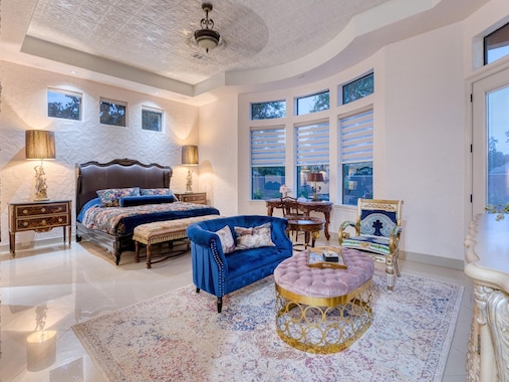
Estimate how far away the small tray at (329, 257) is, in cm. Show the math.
Opposite edges: (307, 257), (344, 258)
True size: about 35.7 cm
Size in the image = sqrt((344 - 307)^2 + (258 - 257)^2) = 37 px
Focal length: about 260 px
Depth = focal length * true size / size in the image = 260 * 35.7 / 37 = 250.9 cm
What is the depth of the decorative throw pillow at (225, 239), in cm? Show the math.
Opposite edges: (222, 227), (232, 252)
True size: about 30.4 cm
Size in the image = sqrt((232 - 222)^2 + (252 - 227)^2) = 27 px
Depth = focal length * true size / size in the image = 260 * 30.4 / 27 = 292.7 cm
